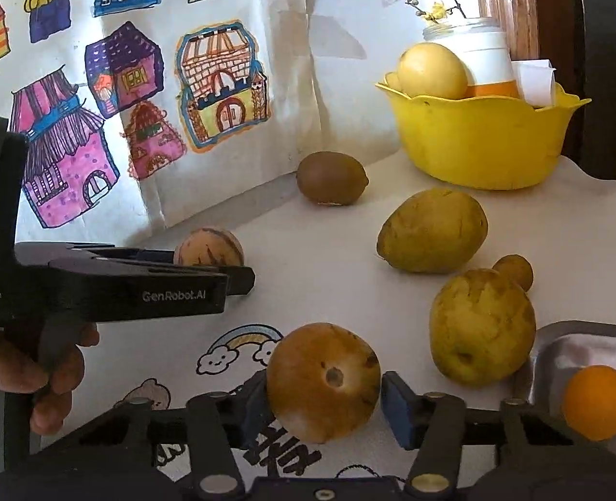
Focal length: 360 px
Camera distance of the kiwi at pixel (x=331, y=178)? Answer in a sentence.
The depth of the kiwi at pixel (x=331, y=178) is 0.31 metres.

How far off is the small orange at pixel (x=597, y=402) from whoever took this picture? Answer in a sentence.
The range from the camera to the small orange at pixel (x=597, y=402) is 0.10 metres.

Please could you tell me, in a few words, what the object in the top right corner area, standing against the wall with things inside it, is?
A yellow scalloped-edge bowl

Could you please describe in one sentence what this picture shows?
A gripper's view of a white surface with printed doodles, where several brown and yellowish fruit-like items lie near a yellow bowl and a metal tray, with a second, hand-held gripper on the left and colourful drawings of houses behind.

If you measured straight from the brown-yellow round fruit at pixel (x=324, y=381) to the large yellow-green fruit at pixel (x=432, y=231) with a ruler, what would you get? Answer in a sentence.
A string stretched from the brown-yellow round fruit at pixel (x=324, y=381) to the large yellow-green fruit at pixel (x=432, y=231) would measure 0.12 metres.

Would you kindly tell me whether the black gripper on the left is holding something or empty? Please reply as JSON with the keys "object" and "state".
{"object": "black gripper on the left", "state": "holding something"}

